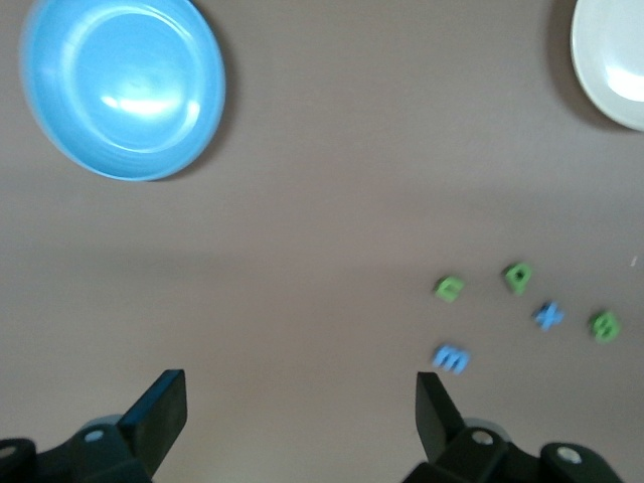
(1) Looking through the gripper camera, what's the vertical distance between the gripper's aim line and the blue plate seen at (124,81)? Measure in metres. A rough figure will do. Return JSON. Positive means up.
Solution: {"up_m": 0.21}
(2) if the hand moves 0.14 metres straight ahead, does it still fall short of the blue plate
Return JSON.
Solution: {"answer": true}
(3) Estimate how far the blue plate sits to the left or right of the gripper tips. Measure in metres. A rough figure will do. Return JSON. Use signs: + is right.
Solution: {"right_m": -0.20}
